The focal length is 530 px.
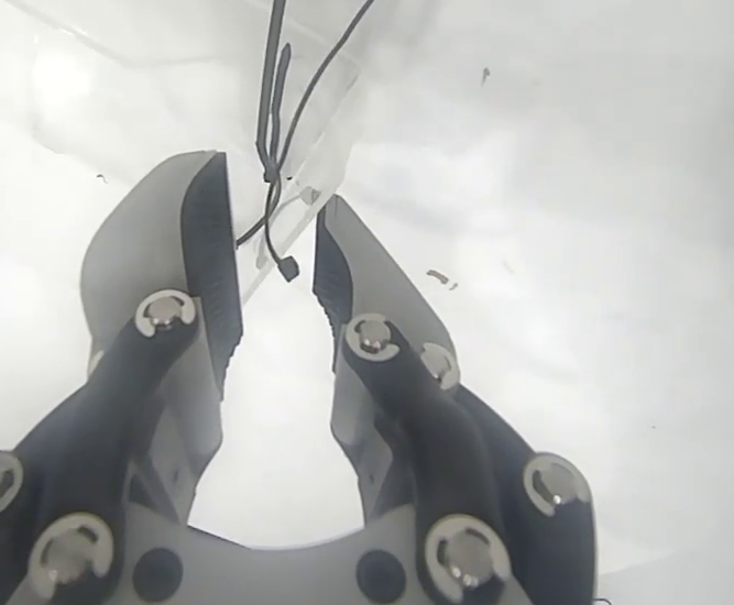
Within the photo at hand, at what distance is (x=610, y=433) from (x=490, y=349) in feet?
0.237

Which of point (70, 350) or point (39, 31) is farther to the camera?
point (70, 350)

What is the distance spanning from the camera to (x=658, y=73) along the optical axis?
0.119 metres

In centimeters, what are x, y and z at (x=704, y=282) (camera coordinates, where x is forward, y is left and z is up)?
(16.6, -9.7, 0.6)

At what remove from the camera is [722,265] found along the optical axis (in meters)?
0.160

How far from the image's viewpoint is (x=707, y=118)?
126 mm

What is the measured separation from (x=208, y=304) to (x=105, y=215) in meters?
0.124

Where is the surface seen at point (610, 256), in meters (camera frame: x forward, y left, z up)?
(0.165, -0.070, 0.014)

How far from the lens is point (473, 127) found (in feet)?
0.449

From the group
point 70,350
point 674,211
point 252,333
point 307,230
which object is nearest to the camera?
point 674,211

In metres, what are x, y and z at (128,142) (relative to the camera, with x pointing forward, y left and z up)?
(0.160, 0.079, 0.052)

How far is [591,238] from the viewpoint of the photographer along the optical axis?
0.527ft

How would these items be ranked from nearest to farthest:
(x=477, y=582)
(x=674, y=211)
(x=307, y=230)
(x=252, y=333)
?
(x=477, y=582)
(x=674, y=211)
(x=307, y=230)
(x=252, y=333)

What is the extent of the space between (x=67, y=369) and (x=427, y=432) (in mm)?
318

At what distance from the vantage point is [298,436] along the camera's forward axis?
0.326 m

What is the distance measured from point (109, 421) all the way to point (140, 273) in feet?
0.101

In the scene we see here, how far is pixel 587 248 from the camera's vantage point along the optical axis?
16.4 cm

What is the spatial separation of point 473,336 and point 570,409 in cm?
5.9

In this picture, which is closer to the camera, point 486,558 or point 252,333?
point 486,558

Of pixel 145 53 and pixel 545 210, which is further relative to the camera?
pixel 545 210

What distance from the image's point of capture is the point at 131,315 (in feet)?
0.292

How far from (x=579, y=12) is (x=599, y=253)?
0.245ft

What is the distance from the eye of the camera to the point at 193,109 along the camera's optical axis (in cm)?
14.5
